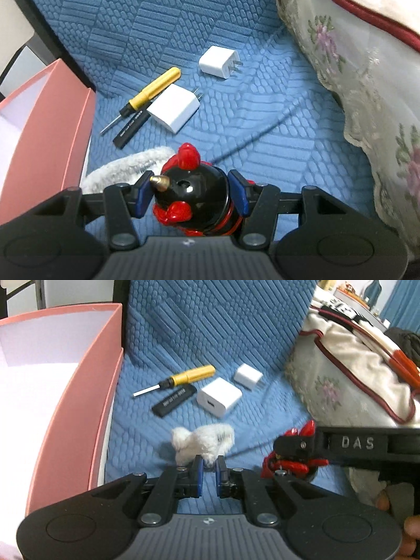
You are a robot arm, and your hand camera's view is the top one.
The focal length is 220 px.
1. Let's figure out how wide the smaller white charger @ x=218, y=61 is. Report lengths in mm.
52 mm.
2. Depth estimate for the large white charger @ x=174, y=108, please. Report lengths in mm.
271 mm.
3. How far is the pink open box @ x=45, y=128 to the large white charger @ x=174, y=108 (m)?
0.185 m.
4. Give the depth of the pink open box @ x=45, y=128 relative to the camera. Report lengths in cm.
26.3 cm.
